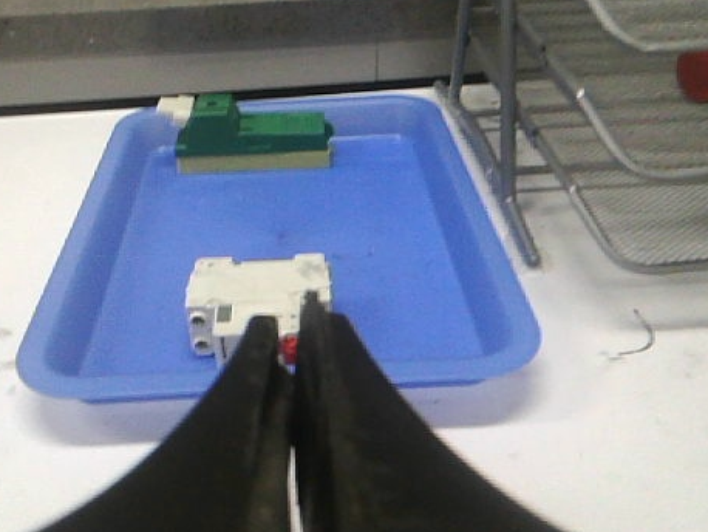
### Say the depth of pixel (398, 149).
[A] 0.60 m [B] 0.42 m
[A] 0.60 m

### I need to know which is nearer the camera, pixel (391, 221) or pixel (286, 109).
[A] pixel (391, 221) [B] pixel (286, 109)
[A] pixel (391, 221)

### How far from the camera would you say pixel (541, 42) is?
[A] 1.89 m [B] 0.44 m [C] 0.91 m [D] 0.21 m
[B] 0.44 m

